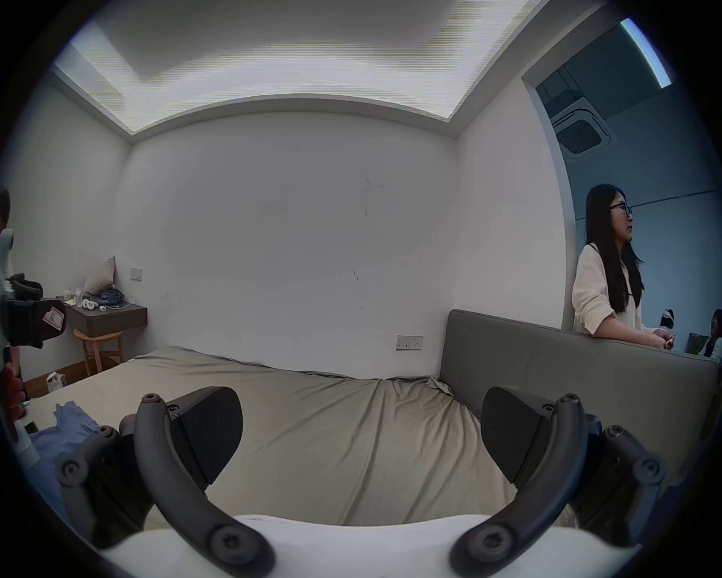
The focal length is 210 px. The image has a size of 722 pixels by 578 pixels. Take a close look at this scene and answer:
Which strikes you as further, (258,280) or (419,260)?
(419,260)

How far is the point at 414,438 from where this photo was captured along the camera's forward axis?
0.701 m

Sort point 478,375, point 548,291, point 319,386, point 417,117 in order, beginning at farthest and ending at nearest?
point 417,117 > point 319,386 > point 478,375 > point 548,291

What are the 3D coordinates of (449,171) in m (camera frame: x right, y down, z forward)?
(0.659, -0.878, 1.344)

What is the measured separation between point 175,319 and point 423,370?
1815 millimetres

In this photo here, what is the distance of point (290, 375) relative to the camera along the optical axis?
3.876 feet

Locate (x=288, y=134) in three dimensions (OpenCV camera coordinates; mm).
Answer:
(-520, -1110, 1212)

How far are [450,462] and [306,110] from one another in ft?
7.160

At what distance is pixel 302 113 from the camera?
121.2 cm

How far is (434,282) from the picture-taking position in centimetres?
134.6

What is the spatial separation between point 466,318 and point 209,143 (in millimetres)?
2220

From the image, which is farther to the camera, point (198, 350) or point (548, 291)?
point (198, 350)

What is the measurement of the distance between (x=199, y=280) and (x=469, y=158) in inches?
80.33

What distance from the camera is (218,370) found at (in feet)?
3.346

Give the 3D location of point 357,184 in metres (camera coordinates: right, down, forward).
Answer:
(-0.021, -0.678, 1.279)

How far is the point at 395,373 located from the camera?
1338mm

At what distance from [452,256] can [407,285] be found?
0.379 m

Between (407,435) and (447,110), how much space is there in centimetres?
201.8

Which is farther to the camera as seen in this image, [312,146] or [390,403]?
[312,146]

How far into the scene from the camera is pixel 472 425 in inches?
30.50

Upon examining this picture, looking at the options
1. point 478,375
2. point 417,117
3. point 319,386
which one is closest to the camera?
point 478,375

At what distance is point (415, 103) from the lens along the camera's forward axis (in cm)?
114.3

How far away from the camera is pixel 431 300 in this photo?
4.421 ft
